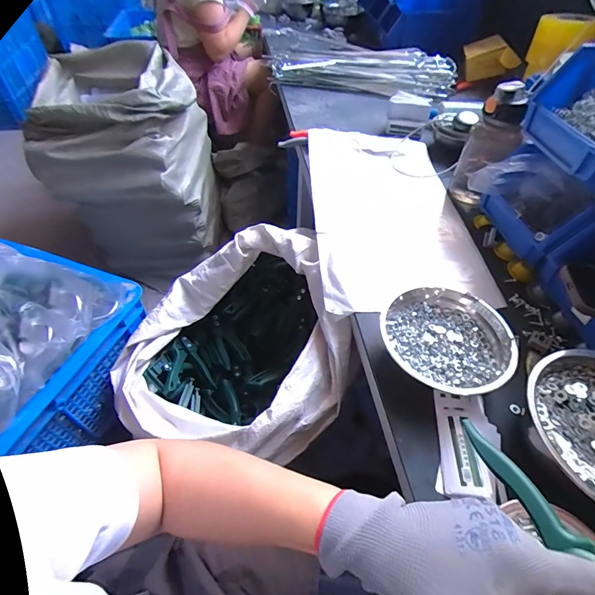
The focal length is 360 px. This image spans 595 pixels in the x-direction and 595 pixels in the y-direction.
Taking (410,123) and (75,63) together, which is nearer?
(410,123)

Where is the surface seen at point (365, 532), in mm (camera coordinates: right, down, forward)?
(42, 144, 219)

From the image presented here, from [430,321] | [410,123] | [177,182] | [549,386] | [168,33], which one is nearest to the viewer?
[549,386]

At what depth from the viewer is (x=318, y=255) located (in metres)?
0.644

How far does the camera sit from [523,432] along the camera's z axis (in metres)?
0.429

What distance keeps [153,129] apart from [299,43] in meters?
0.823

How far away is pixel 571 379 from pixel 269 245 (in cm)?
50.2

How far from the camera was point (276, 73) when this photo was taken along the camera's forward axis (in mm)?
1146

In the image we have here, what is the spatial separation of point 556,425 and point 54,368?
0.656 meters

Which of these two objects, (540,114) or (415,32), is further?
(415,32)

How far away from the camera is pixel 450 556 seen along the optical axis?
0.200 meters

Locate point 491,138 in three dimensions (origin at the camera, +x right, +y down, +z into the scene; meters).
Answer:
(0.379, -0.311, 0.698)

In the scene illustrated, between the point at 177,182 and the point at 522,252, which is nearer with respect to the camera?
the point at 522,252

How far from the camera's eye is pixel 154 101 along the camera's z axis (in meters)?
0.926

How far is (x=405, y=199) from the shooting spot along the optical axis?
75.0 cm

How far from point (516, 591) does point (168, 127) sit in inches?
45.78

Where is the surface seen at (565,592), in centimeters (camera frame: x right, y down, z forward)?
(13.9, 15.3, 18.5)

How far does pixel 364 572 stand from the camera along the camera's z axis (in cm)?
21.2

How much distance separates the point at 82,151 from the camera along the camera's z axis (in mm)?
930

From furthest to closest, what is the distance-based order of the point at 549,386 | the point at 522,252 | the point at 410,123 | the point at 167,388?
the point at 410,123 → the point at 167,388 → the point at 522,252 → the point at 549,386

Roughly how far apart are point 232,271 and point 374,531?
0.542 m

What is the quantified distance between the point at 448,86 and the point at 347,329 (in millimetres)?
1007

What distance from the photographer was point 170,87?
3.654 feet
